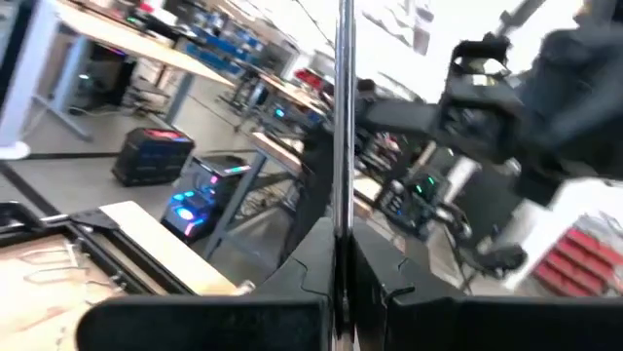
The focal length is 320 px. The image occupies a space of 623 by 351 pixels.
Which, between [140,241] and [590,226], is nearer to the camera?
[140,241]

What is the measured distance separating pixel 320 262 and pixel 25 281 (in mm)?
530

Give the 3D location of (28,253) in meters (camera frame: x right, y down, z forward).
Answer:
(-0.411, 0.110, 0.450)

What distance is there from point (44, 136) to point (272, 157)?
1.647 m

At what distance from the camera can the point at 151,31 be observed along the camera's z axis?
3.360 m

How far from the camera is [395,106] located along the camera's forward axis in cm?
39.7

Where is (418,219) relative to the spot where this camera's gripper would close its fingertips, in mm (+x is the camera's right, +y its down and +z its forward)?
(543, 203, 1558)

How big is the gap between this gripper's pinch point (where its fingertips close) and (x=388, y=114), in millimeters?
320

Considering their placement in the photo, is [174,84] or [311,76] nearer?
[174,84]

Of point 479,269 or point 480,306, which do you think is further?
point 479,269

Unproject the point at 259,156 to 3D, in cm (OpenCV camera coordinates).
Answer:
(-29.5, -11.7, 172.3)

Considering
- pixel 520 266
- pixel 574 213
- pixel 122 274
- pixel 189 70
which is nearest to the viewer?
pixel 122 274

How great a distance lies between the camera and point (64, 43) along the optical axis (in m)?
2.298

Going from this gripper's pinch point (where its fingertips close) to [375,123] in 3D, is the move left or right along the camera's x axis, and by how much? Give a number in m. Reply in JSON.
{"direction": "right", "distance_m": 0.072}

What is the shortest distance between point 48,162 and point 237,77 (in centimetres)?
323.9

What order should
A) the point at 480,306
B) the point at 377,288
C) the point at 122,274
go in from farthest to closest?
the point at 122,274 → the point at 377,288 → the point at 480,306

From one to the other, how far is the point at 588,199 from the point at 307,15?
4730 mm

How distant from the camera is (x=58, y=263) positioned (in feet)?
1.518

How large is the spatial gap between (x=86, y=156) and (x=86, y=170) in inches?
8.17

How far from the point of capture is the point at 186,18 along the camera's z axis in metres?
3.634

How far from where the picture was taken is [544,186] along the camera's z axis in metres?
0.245

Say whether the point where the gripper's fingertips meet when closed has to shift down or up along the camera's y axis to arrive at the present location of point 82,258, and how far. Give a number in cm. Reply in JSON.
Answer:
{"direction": "down", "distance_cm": 10.8}

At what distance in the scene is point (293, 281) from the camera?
0.207 feet

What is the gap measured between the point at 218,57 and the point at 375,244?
5099mm

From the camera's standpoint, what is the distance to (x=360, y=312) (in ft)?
0.261

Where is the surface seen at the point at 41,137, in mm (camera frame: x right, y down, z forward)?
(-1793, -263, 2053)

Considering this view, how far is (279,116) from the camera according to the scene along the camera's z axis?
4.741 meters
